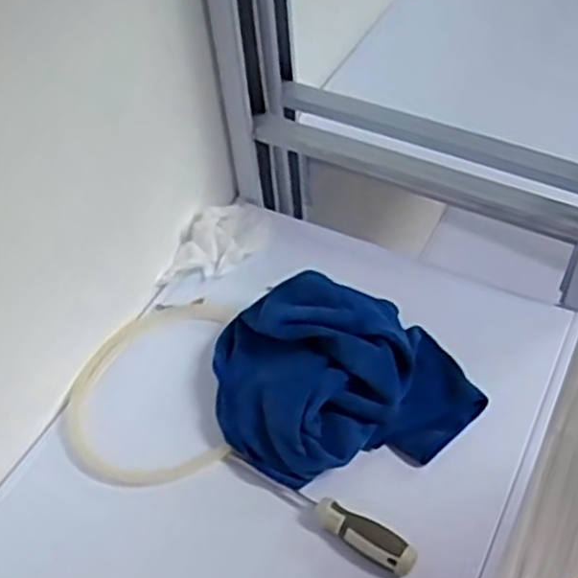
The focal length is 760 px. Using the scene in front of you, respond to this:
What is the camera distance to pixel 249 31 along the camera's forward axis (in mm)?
752

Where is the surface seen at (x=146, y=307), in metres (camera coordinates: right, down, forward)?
(-0.146, 0.019, 0.801)

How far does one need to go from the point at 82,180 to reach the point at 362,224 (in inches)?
15.48

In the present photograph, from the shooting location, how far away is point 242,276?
804 millimetres

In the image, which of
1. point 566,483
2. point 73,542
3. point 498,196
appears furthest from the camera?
point 566,483

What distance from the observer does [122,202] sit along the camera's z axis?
2.637 feet

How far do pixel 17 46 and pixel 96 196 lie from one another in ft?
0.508

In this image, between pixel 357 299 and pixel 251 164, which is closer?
pixel 357 299

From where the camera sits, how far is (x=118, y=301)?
32.61 inches

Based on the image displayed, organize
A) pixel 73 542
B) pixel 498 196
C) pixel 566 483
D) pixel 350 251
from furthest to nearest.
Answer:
pixel 566 483 > pixel 350 251 > pixel 498 196 > pixel 73 542

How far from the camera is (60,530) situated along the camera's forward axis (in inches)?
24.85

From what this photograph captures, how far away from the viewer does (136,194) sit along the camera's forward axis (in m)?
0.804

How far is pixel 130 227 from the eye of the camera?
81.3cm

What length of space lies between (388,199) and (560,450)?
3.285ft

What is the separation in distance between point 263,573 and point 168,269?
1.115 feet

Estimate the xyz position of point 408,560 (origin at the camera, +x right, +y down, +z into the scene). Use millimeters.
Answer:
(92, 209, 573)

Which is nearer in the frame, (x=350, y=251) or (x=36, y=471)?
(x=36, y=471)

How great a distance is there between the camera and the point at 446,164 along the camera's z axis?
766mm

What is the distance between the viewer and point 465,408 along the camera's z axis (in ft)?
2.209

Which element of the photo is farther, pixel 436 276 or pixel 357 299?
pixel 436 276

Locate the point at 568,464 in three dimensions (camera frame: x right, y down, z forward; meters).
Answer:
(0.644, 0.404, 1.688)

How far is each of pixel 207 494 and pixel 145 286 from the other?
26.8cm

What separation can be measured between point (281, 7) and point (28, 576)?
57.3 centimetres
